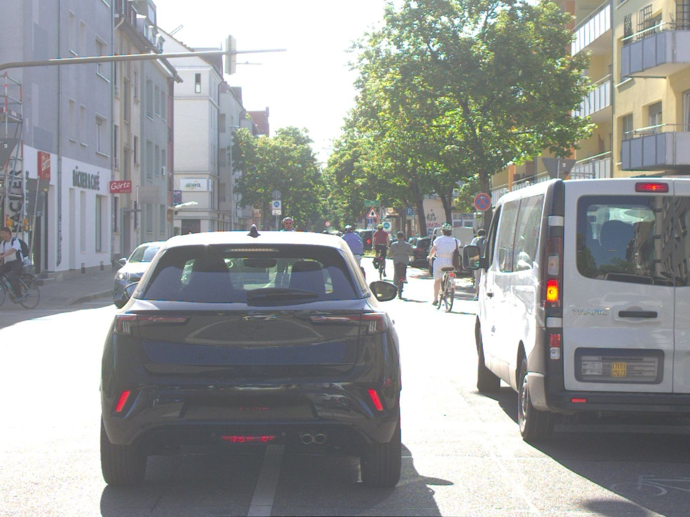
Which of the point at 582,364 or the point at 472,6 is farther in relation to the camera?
the point at 472,6

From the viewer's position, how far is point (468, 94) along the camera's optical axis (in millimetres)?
46415

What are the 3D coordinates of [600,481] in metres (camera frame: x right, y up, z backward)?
(1.62, -1.40, -9.39)

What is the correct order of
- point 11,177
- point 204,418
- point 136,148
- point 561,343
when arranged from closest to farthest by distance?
1. point 204,418
2. point 561,343
3. point 11,177
4. point 136,148

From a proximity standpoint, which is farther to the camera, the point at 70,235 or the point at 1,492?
the point at 70,235

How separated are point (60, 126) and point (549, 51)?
49.3 ft

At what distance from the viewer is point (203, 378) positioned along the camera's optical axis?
8.13 meters

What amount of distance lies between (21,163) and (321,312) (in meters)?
33.0

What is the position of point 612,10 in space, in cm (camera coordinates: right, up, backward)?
(1110, 1027, -6151)

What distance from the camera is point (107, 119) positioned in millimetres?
52032

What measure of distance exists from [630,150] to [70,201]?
65.8 ft

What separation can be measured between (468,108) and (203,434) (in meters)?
41.7

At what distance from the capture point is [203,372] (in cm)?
808

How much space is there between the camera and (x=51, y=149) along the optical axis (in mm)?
41839

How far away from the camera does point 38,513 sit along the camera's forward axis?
8.18 meters

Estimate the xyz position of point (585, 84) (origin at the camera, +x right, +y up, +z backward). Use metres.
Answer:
(8.17, 5.86, -50.19)

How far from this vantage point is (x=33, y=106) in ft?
132

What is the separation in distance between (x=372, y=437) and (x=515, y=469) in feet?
6.29

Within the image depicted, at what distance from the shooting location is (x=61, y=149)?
142 ft

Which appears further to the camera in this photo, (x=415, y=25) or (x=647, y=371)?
(x=415, y=25)

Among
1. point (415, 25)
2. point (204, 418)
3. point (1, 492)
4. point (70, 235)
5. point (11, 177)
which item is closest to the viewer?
point (204, 418)

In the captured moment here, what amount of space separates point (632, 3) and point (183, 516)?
46887mm

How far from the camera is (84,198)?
4832 centimetres
